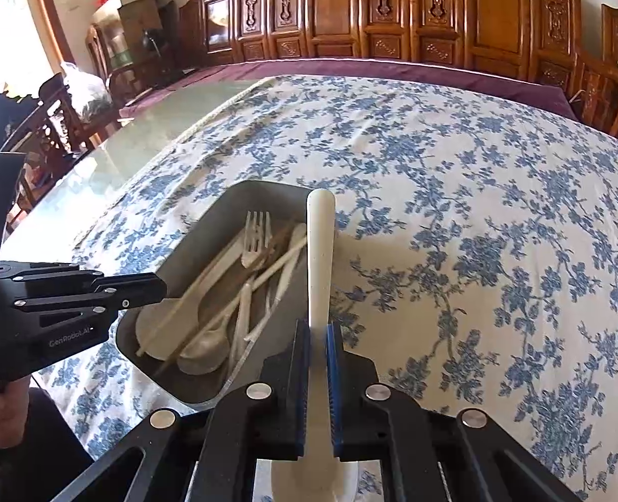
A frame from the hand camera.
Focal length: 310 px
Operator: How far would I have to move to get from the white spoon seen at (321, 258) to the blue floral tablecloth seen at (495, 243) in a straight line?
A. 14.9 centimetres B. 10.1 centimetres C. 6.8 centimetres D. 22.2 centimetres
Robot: D
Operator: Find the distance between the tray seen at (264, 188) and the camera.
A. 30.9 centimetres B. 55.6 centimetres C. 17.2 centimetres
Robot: A
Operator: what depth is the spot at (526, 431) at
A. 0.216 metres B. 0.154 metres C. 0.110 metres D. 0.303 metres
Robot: B
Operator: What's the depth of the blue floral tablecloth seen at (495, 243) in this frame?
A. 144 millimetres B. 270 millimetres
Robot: B
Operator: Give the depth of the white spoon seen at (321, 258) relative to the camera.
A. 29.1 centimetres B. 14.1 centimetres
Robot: B
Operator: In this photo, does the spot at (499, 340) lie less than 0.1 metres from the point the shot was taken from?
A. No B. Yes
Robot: A
